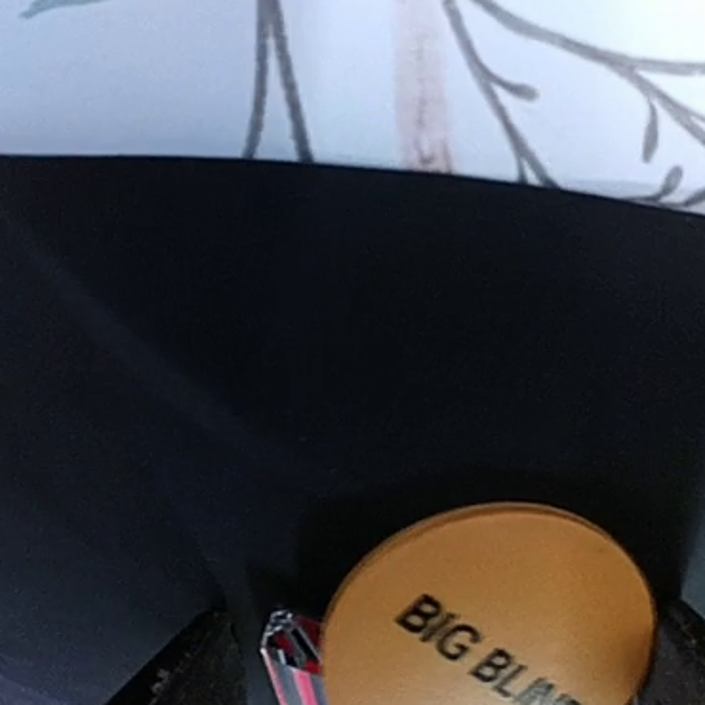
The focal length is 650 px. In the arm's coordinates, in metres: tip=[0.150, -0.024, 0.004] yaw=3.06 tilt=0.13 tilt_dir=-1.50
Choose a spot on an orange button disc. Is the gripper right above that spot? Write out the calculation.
Orange button disc: at (490, 637)
Where the gripper would land: (441, 643)
Gap right in the picture ≈ 0.007 m
Gap up in the picture ≈ 0.014 m
Picture right, in the arm's axes = (cos(yaw), sin(yaw)) = (cos(3.06), sin(3.06)) = (-0.997, 0.082)
Picture up, in the arm's axes = (-sin(yaw), cos(yaw)) = (-0.082, -0.997)
Move = gap right × picture right + gap up × picture up = 0.007 × (-0.997, 0.082) + 0.014 × (-0.082, -0.997) = (-0.008, -0.013) m
New position = tip + move = (0.150, -0.024) + (-0.008, -0.013) = (0.142, -0.037) m
Distance to move = √((-0.008)² + (-0.013)²) = 0.015 m
Lined up (within 0.02 m)? 0.015 < 0.02, so yes
